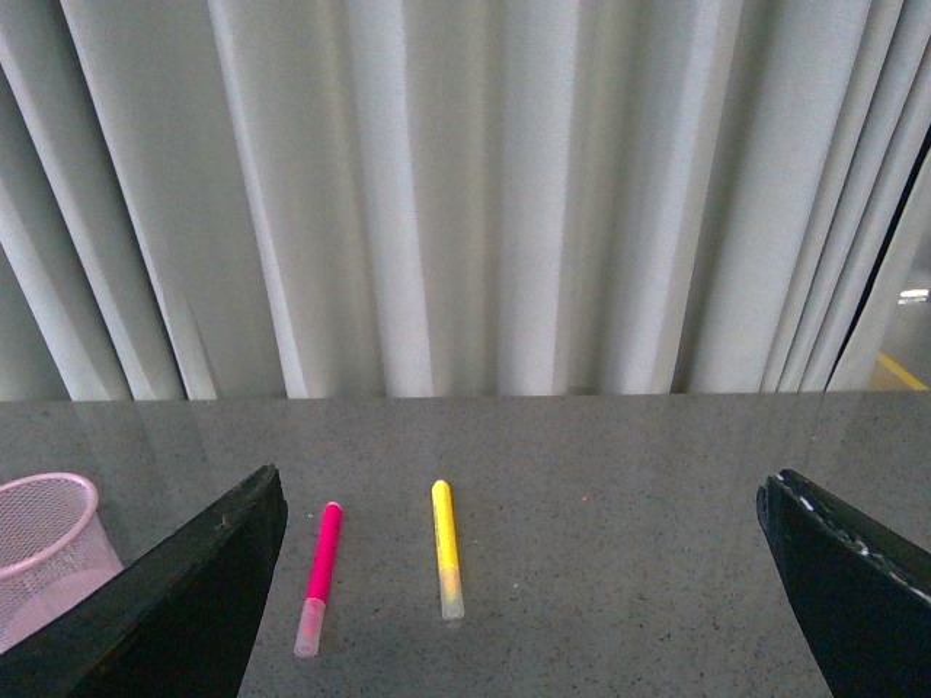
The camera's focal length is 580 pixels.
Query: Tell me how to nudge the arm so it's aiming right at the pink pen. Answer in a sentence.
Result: Adjust 117 millimetres left and 287 millimetres down.
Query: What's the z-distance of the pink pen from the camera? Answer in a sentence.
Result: It's roughly 443 millimetres from the lens.
